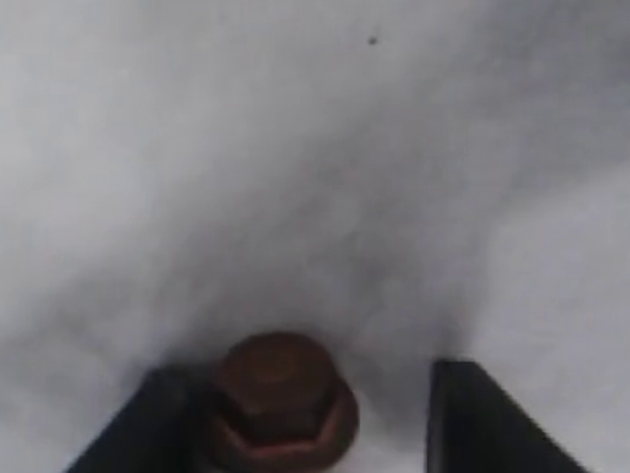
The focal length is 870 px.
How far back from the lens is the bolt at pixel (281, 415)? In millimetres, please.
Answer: 104
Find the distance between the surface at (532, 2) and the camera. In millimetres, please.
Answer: 91
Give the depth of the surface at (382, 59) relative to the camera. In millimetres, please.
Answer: 91
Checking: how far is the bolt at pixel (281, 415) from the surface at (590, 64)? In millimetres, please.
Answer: 53
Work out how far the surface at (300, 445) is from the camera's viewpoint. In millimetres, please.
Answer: 106
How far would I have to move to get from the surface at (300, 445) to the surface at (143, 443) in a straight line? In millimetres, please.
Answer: 21
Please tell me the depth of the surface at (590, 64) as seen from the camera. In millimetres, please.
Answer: 96
